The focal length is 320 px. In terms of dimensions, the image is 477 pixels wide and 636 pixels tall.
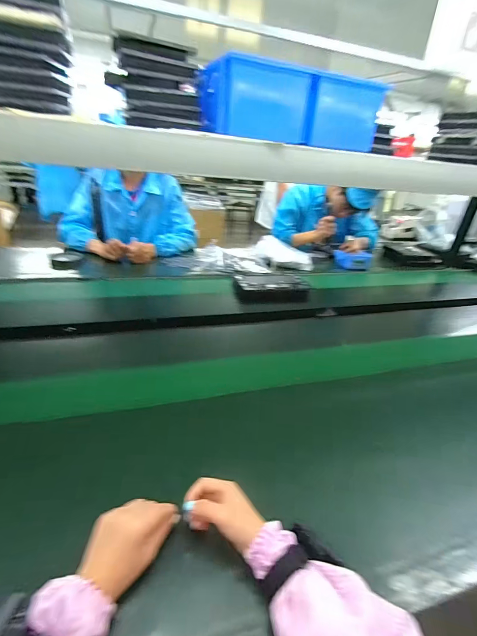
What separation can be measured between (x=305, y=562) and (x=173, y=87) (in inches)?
35.30

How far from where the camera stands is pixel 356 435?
2.097 ft

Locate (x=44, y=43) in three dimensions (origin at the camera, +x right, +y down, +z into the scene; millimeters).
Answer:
(-401, -569, 672)

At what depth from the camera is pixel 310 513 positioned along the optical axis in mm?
598

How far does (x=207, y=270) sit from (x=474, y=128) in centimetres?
98.5

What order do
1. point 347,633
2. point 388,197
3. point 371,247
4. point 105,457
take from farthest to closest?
point 388,197
point 371,247
point 105,457
point 347,633

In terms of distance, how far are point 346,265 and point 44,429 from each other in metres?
1.21

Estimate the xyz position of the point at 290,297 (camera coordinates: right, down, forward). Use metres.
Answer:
(0.181, -0.070, 1.120)

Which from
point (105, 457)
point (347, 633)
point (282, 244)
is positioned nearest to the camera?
point (347, 633)

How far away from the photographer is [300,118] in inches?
28.09

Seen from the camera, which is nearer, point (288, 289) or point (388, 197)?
point (288, 289)

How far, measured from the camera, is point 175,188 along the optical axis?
136.2cm

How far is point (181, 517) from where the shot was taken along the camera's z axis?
43.2 cm

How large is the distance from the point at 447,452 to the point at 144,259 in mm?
1085

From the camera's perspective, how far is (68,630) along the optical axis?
30.1cm

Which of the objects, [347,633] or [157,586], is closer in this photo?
[347,633]

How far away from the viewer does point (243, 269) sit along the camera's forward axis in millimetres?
1251

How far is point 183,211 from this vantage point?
1405mm

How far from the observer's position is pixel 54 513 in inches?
26.21

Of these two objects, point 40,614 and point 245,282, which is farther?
point 245,282

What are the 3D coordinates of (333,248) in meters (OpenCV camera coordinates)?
(0.458, -0.335, 1.560)

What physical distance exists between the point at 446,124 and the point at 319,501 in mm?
1255

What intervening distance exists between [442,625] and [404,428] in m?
0.62
